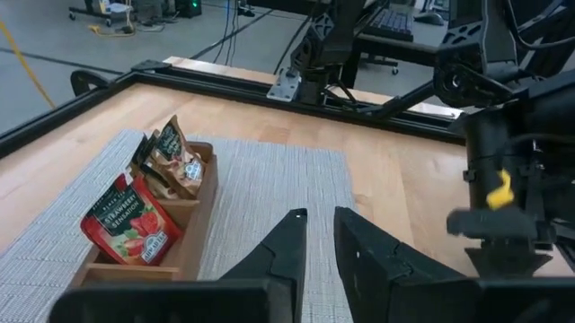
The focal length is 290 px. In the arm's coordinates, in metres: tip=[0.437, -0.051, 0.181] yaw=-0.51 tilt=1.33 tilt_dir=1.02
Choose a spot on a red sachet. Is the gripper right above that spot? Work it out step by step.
Red sachet: at (130, 224)
Spot straight below the gripper: below the image
Offset right in the image ≈ -0.133 m
Offset up in the image ≈ 0.101 m
Image right, in the arm's axes = (cos(yaw), sin(yaw)) = (cos(-0.51), sin(-0.51)) = (0.873, -0.488)
Image up, in the arm's axes = (-sin(yaw), cos(yaw)) = (0.488, 0.873)
Move = offset right × image right + offset up × image up = -0.133 × (0.873, -0.488) + 0.101 × (0.488, 0.873) = (-0.067, 0.153) m
New position = tip + move = (0.437, -0.051) + (-0.067, 0.153) = (0.370, 0.102) m
Distance to move = √((-0.067)² + 0.153²) = 0.167 m
Lined up (within 0.02 m)? 0.167 ≥ 0.02, so no
